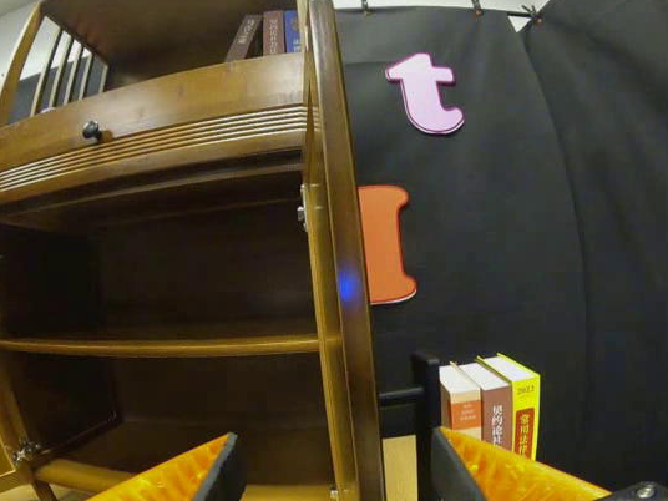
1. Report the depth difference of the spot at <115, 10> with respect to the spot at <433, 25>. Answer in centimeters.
-42.0 centimeters
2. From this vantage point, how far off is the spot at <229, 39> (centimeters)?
87.6 centimeters
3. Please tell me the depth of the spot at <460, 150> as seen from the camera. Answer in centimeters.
100.6 centimeters
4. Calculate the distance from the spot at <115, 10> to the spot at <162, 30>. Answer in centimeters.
15.3 centimeters
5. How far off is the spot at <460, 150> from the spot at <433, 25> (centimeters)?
52.6 centimeters
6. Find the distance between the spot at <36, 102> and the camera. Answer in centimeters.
63.8 centimeters
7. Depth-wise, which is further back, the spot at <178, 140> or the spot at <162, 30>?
the spot at <162, 30>
